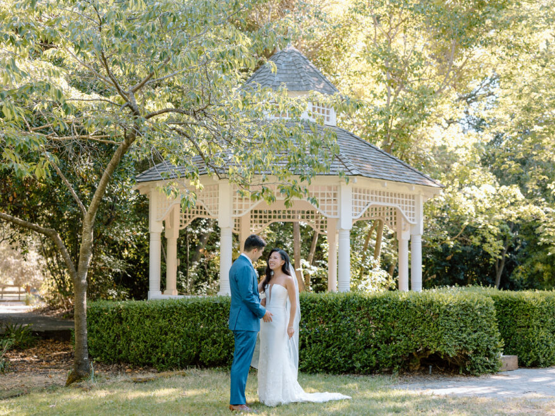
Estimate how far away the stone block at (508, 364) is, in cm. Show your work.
Opposite edges: (499, 367), (518, 367)
Actual size ~ 31.0 cm
Size in pixels = 518 - 499 = 19 px
Focal length ~ 620 px
Depth = focal length * actual size / size in pixels = 620 * 31.0 / 19 = 1011.6 cm
